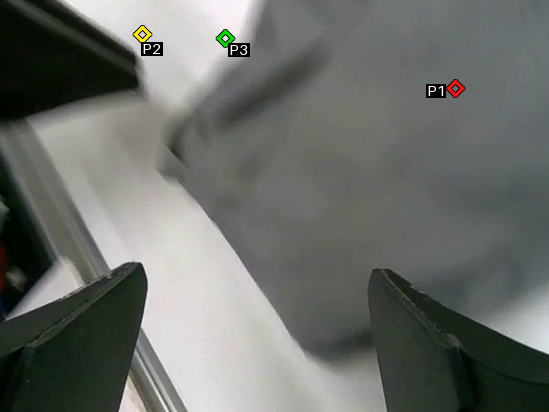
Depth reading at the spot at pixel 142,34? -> ~431 mm
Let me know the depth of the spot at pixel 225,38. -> ~383 mm
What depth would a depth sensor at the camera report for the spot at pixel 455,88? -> ~286 mm
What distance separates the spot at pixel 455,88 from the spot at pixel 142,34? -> ~282 mm
